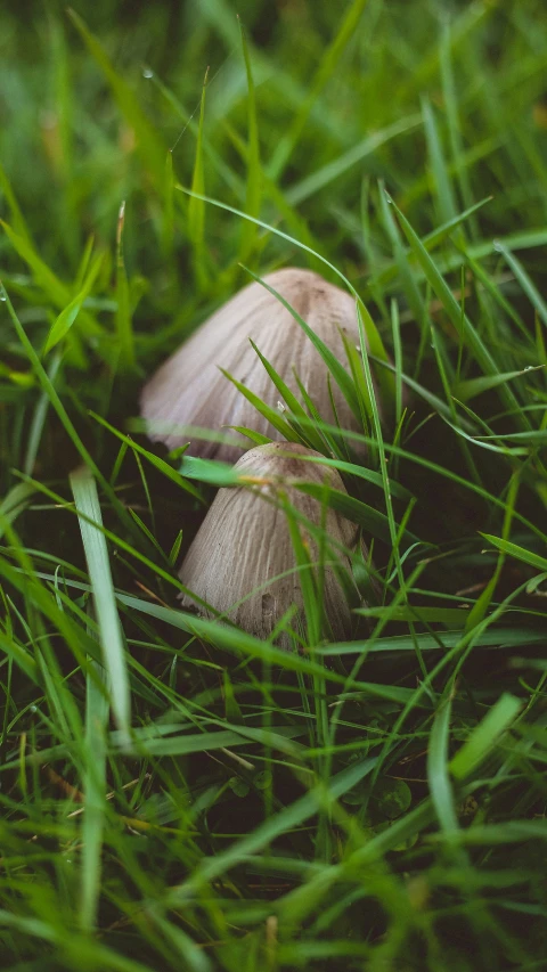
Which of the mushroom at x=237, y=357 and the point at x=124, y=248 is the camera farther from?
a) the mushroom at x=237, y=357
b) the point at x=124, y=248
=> b
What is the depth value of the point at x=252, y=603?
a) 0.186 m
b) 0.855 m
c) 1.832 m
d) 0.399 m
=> a
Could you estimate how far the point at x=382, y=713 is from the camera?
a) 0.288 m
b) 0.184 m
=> b
